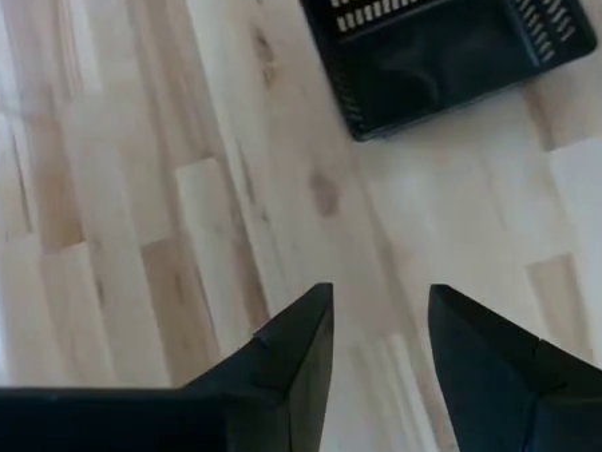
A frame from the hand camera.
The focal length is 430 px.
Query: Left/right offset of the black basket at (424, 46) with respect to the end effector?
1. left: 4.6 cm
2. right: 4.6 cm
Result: 2
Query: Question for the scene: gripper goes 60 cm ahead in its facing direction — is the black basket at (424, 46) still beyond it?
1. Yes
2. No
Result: 2
